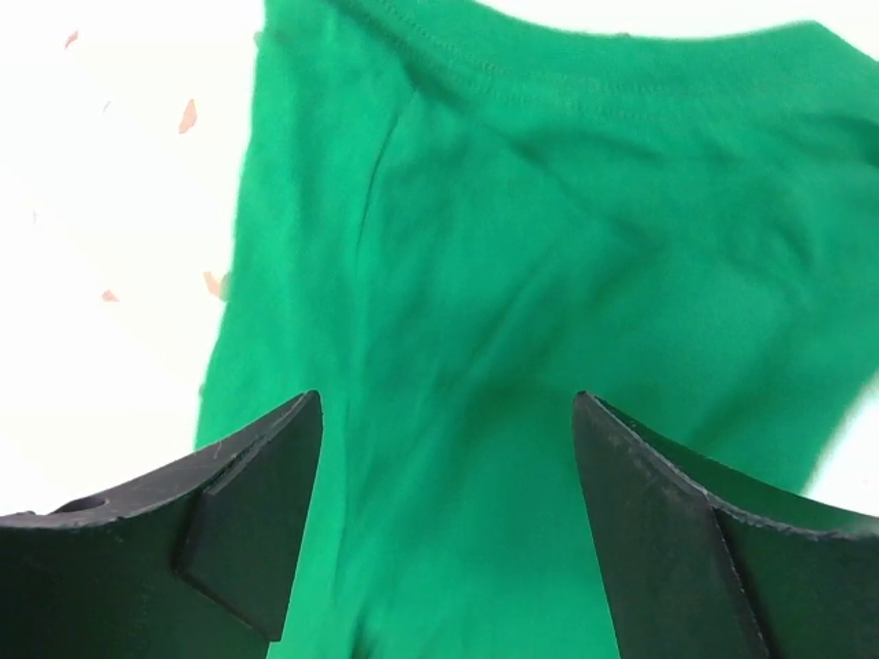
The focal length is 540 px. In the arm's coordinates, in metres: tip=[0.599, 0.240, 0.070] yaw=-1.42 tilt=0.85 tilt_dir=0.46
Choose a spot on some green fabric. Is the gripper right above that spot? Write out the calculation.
Green fabric: at (504, 216)
Where the gripper would land: (490, 378)
Error right in the picture ≈ 0.006 m
Error up in the picture ≈ 0.057 m
Picture right, in the arm's axes = (cos(yaw), sin(yaw)) = (cos(-1.42), sin(-1.42)) = (0.150, -0.989)
Picture up, in the arm's axes = (-sin(yaw), cos(yaw)) = (0.989, 0.150)
Move = error right × picture right + error up × picture up = 0.006 × (0.150, -0.989) + 0.057 × (0.989, 0.150) = (0.057, 0.003) m
Goal = tip + move = (0.599, 0.240) + (0.057, 0.003) = (0.656, 0.243) m
Distance to move = √(0.057² + 0.003²) = 0.057 m
Lined up (within 0.02 m)? 0.057 ≥ 0.02, so no
